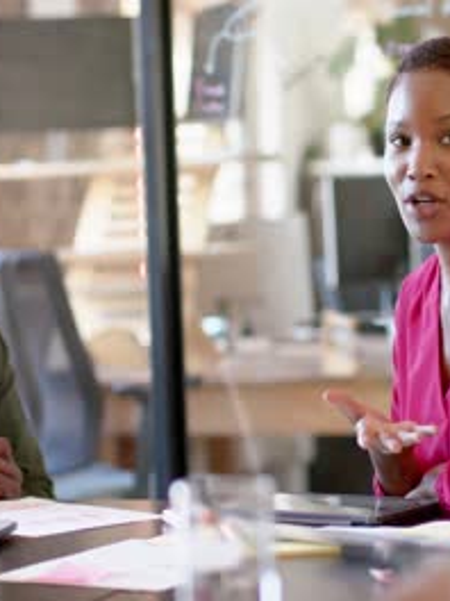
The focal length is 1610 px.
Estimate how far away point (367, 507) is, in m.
1.967
